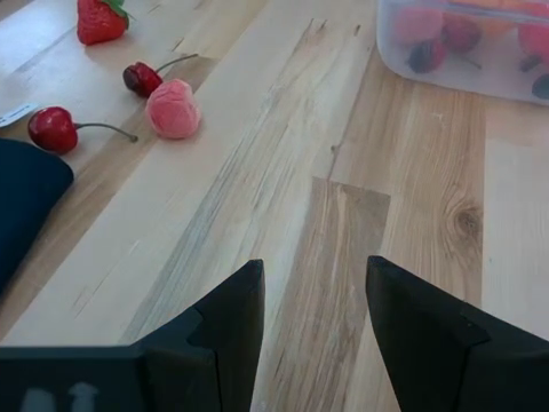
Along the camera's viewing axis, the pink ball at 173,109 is 198mm out.
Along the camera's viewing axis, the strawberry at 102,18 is 261mm out.
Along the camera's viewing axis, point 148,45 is 275mm out.
